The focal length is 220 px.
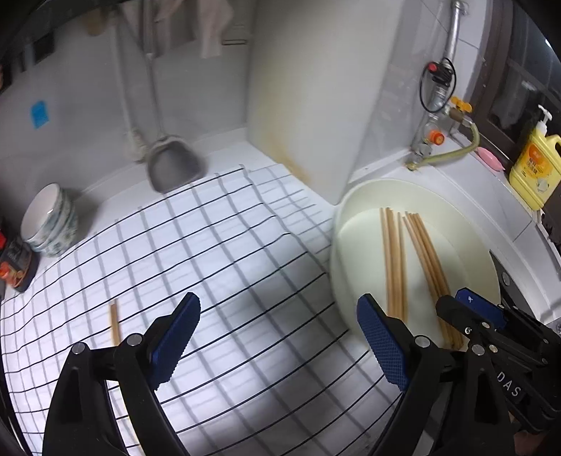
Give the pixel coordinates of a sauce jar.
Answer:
(13, 261)

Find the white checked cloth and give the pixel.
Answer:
[225,247]

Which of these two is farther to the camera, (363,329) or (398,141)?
(398,141)

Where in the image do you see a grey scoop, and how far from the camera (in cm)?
[175,168], 32.8 cm

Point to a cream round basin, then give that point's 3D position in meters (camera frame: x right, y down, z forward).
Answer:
(351, 226), at (0.105, -0.003, 0.314)

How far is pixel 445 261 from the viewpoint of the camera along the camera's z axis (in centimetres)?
29.0

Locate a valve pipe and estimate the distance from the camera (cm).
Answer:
(437, 103), 34.2 cm

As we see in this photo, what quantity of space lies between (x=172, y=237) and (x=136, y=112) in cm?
24.0

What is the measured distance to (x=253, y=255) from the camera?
29.4 centimetres

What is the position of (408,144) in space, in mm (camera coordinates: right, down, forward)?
(329, -219, 471)

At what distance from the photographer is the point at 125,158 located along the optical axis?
33.2cm

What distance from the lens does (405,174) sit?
1.589 feet

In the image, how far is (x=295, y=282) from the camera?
27.5 cm

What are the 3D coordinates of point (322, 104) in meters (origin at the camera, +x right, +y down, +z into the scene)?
(0.064, -0.186, 0.289)

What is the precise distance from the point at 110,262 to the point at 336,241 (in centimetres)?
31.8

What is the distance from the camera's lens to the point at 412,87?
0.981 ft

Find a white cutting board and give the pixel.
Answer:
(315, 85)

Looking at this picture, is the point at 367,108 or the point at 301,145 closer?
the point at 367,108

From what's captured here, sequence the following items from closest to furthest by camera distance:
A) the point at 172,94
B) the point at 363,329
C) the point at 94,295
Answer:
1. the point at 363,329
2. the point at 94,295
3. the point at 172,94

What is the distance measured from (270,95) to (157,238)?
1.045ft

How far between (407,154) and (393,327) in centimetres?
54.3

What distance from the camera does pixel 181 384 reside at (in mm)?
180

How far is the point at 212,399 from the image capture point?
175 mm
